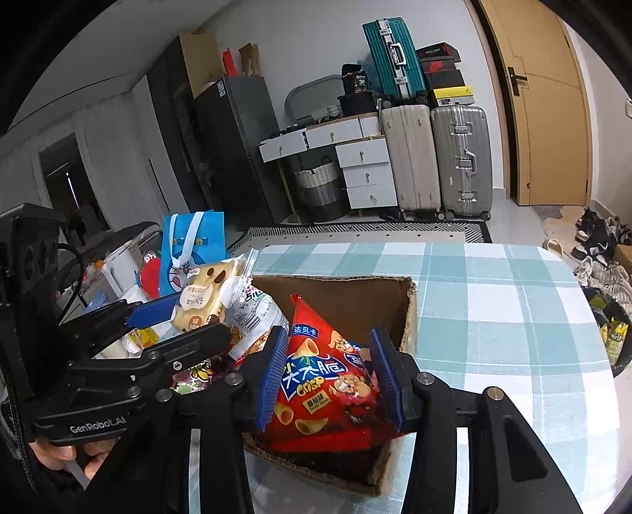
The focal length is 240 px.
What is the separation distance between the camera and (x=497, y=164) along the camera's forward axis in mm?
1555

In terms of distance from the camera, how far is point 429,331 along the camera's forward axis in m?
0.283

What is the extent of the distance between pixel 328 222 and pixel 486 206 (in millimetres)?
1313

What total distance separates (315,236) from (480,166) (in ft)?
4.440

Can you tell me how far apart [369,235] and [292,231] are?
76.2 cm

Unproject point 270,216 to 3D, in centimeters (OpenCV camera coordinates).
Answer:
(-54.1, -54.3, 225.2)

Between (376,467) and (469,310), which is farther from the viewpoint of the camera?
(469,310)

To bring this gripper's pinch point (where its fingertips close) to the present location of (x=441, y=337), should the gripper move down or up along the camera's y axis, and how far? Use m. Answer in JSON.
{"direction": "down", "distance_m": 0.042}

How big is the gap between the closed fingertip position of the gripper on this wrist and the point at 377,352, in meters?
0.033

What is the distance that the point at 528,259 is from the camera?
324 millimetres

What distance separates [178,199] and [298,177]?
1.969 metres

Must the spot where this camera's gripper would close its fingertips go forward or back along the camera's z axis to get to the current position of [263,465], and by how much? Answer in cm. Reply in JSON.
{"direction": "forward", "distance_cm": 5.3}

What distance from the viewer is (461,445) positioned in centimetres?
15.8

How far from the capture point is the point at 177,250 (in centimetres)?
57.5

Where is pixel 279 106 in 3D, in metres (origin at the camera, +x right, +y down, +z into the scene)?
(-0.500, -1.746, 2.080)

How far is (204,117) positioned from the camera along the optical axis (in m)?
1.791

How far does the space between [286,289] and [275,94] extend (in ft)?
8.635

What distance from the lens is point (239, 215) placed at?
2440 mm

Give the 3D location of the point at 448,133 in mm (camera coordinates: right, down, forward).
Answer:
(771, -888, 1219)

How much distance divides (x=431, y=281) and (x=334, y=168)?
5.732ft

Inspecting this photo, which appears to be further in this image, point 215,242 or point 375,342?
point 215,242

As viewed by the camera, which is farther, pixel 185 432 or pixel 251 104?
pixel 251 104

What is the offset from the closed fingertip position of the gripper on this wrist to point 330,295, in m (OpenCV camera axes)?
(0.002, -0.015, 0.114)

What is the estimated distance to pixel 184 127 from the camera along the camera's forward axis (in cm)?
208.7

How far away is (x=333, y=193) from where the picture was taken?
77.66 inches

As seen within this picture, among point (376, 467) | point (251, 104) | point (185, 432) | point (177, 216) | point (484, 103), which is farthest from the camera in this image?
point (251, 104)

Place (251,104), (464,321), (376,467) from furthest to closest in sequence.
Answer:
(251,104), (464,321), (376,467)
